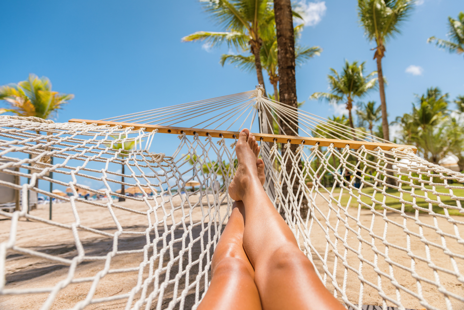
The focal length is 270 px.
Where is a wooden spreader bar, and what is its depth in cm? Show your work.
Position in the image: (257, 135)
Opposite edges: (71, 121), (416, 149)
Span in the image = √((416 - 71)² + (149 - 121)²) = 346 px
Physical span ≈ 132.0 cm
Depth = focal length · physical span / span in the image = 270 · 132.0 / 346 = 103.0 cm
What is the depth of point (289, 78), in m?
1.507
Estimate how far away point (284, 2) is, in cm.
151.5
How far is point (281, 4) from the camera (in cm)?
152.0
